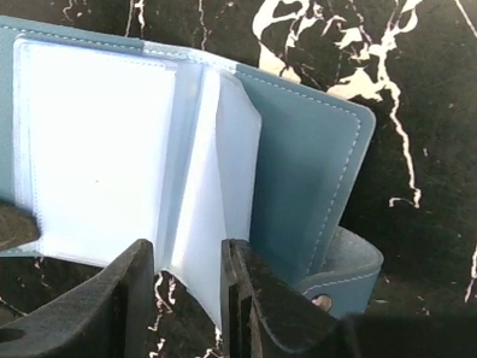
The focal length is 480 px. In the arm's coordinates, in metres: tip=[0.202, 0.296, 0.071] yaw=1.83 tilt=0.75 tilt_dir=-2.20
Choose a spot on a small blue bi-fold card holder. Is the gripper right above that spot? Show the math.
Small blue bi-fold card holder: at (316, 134)
Where the gripper would land: (219, 224)
Offset right in the picture ≈ 0.028 m
Offset up in the picture ≈ 0.032 m
Picture right, in the arm's axes = (cos(yaw), sin(yaw)) = (cos(1.83), sin(1.83)) = (-0.256, 0.967)
Picture up, in the arm's axes = (-sin(yaw), cos(yaw)) = (-0.967, -0.256)
Move = offset right * picture right + offset up * picture up = 0.028 * (-0.256, 0.967) + 0.032 * (-0.967, -0.256) = (-0.038, 0.019) m
New position = tip + move = (0.202, 0.296) + (-0.038, 0.019) = (0.164, 0.315) m
Length of the move = sqrt((-0.038)^2 + 0.019^2) = 0.042 m
Lined up (within 0.02 m)? 0.042 >= 0.02, so no
